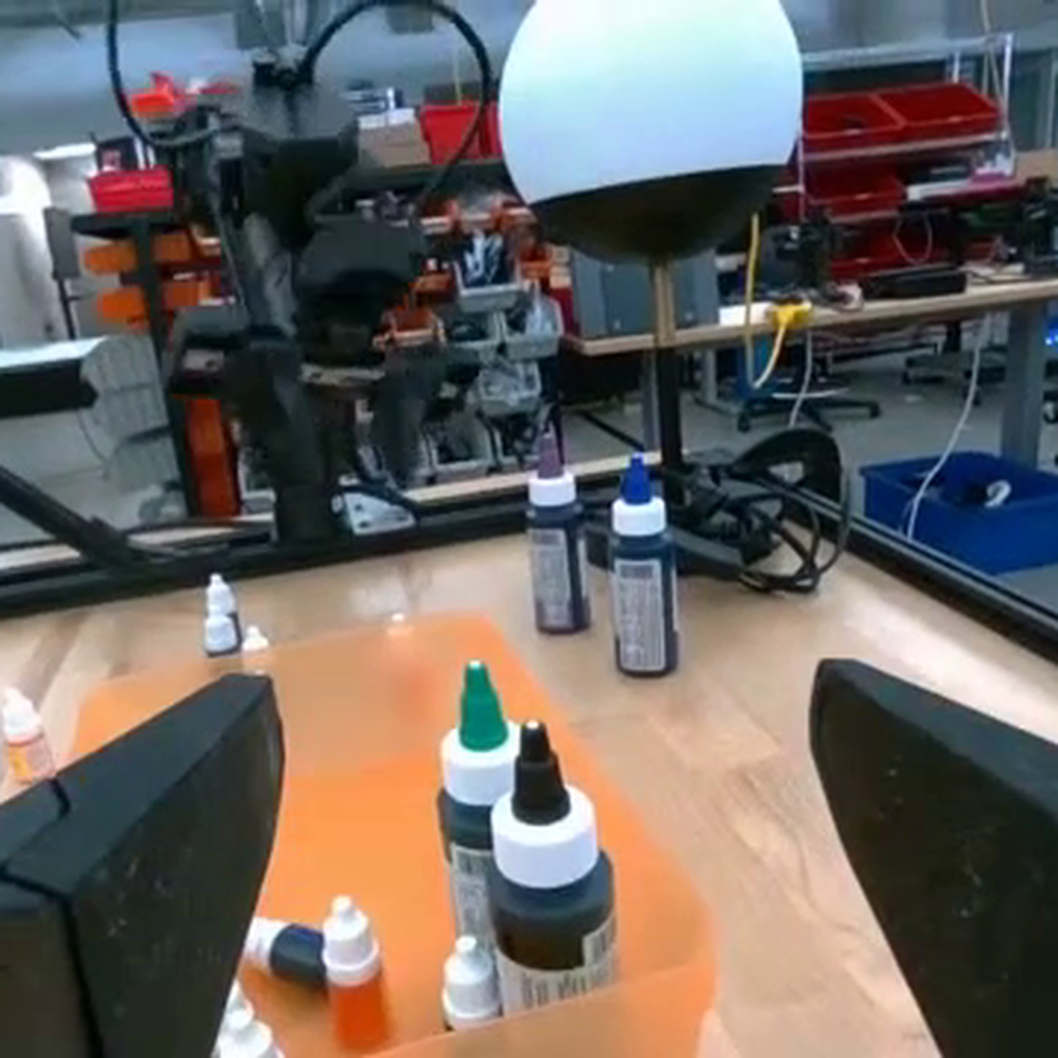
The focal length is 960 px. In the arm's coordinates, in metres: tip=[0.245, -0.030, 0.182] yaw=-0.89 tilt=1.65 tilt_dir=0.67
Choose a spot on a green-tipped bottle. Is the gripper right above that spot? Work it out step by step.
Green-tipped bottle: at (477, 745)
Going straight down, the gripper lands: below the image
Error right in the image ≈ -0.015 m
Error up in the image ≈ 0.153 m
Image right, in the arm's axes = (cos(yaw), sin(yaw)) = (cos(-0.89), sin(-0.89)) = (0.629, -0.777)
Image up, in the arm's axes = (-sin(yaw), cos(yaw)) = (0.777, 0.629)
Move = error right × image right + error up × image up = -0.015 × (0.629, -0.777) + 0.153 × (0.777, 0.629) = (0.109, 0.108) m
New position = tip + move = (0.245, -0.030) + (0.109, 0.108) = (0.354, 0.078) m
Distance to move = √(0.109² + 0.108²) = 0.153 m
Lined up (within 0.02 m)? 0.153 ≥ 0.02, so no
